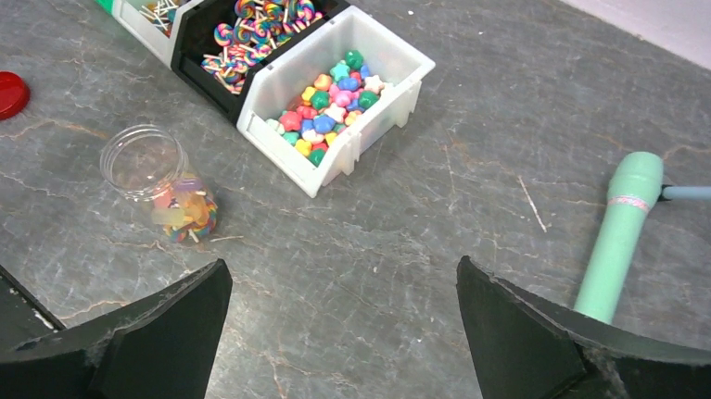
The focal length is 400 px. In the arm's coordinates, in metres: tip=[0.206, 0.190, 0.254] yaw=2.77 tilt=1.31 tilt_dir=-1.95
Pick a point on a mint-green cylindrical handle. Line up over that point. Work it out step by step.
Mint-green cylindrical handle: at (636, 180)
Where the gripper would land: (344, 349)
Error right in the picture: about 0.295 m
Error up in the picture: about 0.157 m
Picture right, in the arm's axes = (cos(yaw), sin(yaw)) = (cos(2.77), sin(2.77)) = (-0.932, 0.363)
Picture up, in the arm's axes = (-sin(yaw), cos(yaw)) = (-0.363, -0.932)
Move = error right * picture right + error up * picture up = 0.295 * (-0.932, 0.363) + 0.157 * (-0.363, -0.932) = (-0.332, -0.039) m
Goal = tip + move = (0.206, 0.190) + (-0.332, -0.039) = (-0.126, 0.151) m
Length of the move = sqrt((-0.332)^2 + (-0.039)^2) = 0.334 m
Lined up to begin with (within 0.02 m)? 0.334 >= 0.02, so no
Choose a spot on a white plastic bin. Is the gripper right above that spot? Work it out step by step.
White plastic bin: at (352, 31)
Where the gripper would land: (344, 349)
Error right in the picture: about 0.009 m
Error up in the picture: about 0.337 m
Picture right, in the arm's axes = (cos(yaw), sin(yaw)) = (cos(2.77), sin(2.77)) = (-0.932, 0.363)
Picture up, in the arm's axes = (-sin(yaw), cos(yaw)) = (-0.363, -0.932)
Move = error right * picture right + error up * picture up = 0.009 * (-0.932, 0.363) + 0.337 * (-0.363, -0.932) = (-0.131, -0.311) m
Goal = tip + move = (0.206, 0.190) + (-0.131, -0.311) = (0.075, -0.121) m
Length of the move = sqrt((-0.131)^2 + (-0.311)^2) = 0.337 m
Lined up (within 0.02 m)? 0.337 >= 0.02, so no
